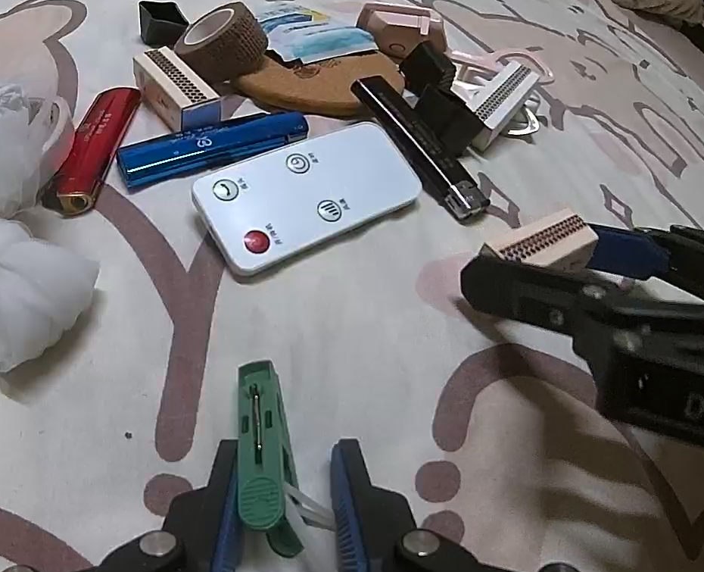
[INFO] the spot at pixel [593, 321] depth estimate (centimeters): 11
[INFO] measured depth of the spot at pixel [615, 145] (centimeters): 30
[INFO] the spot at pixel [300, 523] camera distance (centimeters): 10
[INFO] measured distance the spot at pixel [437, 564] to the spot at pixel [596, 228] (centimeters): 16
